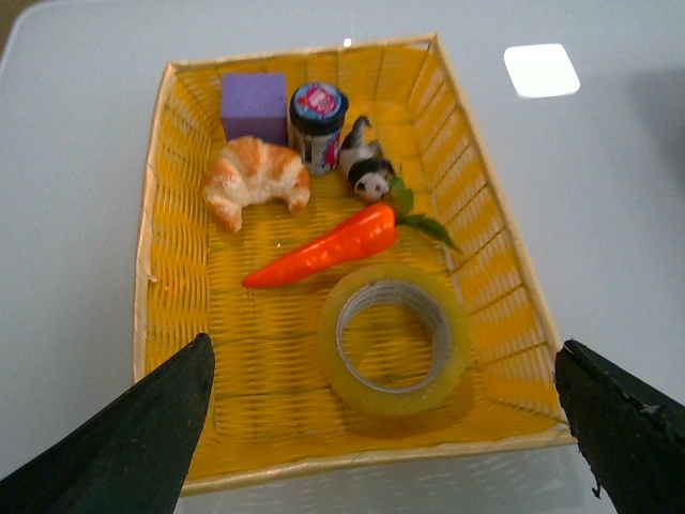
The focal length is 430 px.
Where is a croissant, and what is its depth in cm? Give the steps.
Position in the image: (253, 170)
Opposite edges: (203, 195), (302, 163)
Size in the image = √((302 − 203)² + (195 − 163)²) = 104 px
Actual size ≈ 9.1 cm
Distance = focal length × actual size ÷ size in the image = 430 × 9.1 ÷ 104 = 37.6 cm
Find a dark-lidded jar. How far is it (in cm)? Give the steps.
Position in the image: (319, 106)
Opposite edges: (307, 164), (323, 83)
Size in the image = √((323 − 307)² + (164 − 83)²) = 83 px
Actual size ≈ 7.3 cm
Distance = focal length × actual size ÷ size in the image = 430 × 7.3 ÷ 83 = 37.8 cm
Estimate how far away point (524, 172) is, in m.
0.438
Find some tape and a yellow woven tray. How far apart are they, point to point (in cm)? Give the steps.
Tape: at (381, 284), depth ≈ 31.8 cm
Yellow woven tray: at (276, 423), depth ≈ 31.7 cm
Offset across the image ≈ 13.0 cm
Depth offset = 31.8 − 31.7 = 0.1 cm
Total distance = √(offset across the image² + depth offset²) = √(13.0² + 0.1²) = 13.0 cm
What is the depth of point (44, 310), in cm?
37.2
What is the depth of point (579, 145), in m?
0.457
